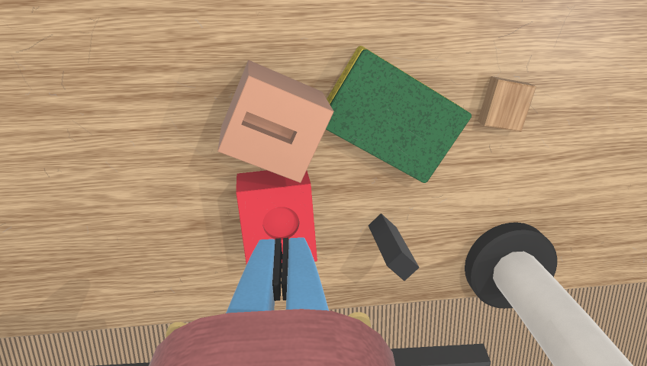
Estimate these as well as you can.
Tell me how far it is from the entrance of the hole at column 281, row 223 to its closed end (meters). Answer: 0.005 m
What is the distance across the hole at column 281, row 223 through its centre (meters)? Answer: 0.031 m
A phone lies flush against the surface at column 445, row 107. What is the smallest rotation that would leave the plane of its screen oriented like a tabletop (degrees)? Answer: 0°
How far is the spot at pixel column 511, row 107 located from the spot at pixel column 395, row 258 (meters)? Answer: 0.169 m
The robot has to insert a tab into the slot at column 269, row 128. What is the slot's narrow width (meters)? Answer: 0.011 m
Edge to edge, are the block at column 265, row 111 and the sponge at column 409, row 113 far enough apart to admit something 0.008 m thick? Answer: no
